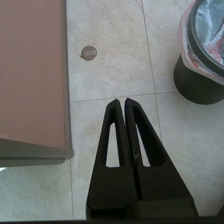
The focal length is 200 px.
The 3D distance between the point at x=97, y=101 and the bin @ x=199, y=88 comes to 33.2 centimetres.
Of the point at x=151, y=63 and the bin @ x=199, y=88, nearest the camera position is the bin @ x=199, y=88.
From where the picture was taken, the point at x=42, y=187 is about 66.7 centimetres away.
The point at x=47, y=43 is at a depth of 56.0 centimetres.
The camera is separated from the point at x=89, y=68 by 75.1 centimetres.
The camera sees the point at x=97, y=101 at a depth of 72.1 centimetres.
